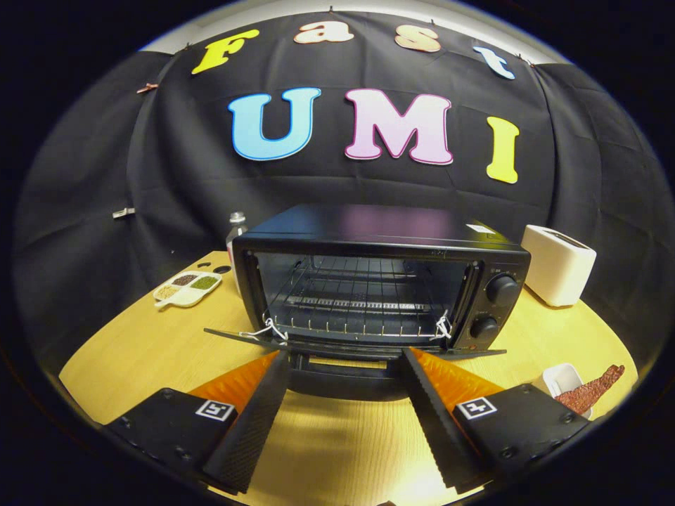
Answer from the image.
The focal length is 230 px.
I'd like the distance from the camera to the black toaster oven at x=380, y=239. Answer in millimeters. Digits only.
213

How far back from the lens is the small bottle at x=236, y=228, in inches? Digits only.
15.2

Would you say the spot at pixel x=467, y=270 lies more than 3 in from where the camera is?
Yes.

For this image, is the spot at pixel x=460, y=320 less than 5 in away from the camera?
No.

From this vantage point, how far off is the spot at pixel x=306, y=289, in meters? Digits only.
0.391

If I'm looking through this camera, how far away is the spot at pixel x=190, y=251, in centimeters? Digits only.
73.1

